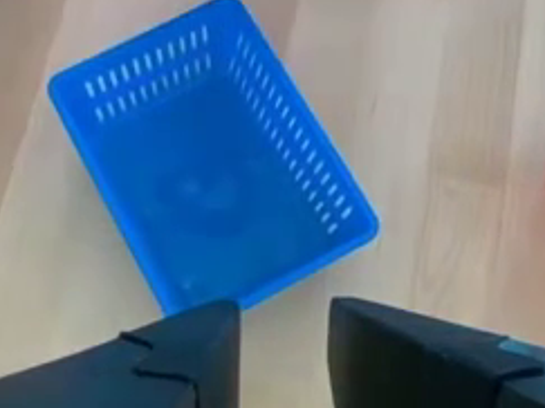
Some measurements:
For the log: distance between the point at column 194, row 243 and the point at column 149, row 368? [metres] Answer in JSON.
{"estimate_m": 0.353}

Estimate the distance from the camera to the point at column 149, row 368. [metres] Answer in JSON.
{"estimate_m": 0.068}

Find the distance between the point at column 418, row 131 and the point at column 346, row 281. [metres] Answer in JSON.
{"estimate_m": 0.109}

Depth estimate for the point at column 99, row 149, please. [metres] Answer in JSON.
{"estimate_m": 0.429}

Distance of the point at column 346, row 281 from the lens? [metres] Answer in JSON.
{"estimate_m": 0.425}

Give me the depth of the point at column 324, row 180. [metres] Answer in JSON.
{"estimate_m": 0.408}

Work out how far the point at column 194, row 243 is from the camera's viewpoint. [metres] Answer in JSON.
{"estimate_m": 0.420}

If I'm looking through this camera, how far away is the point at column 442, row 247? [metres] Answer in JSON.
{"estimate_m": 0.440}

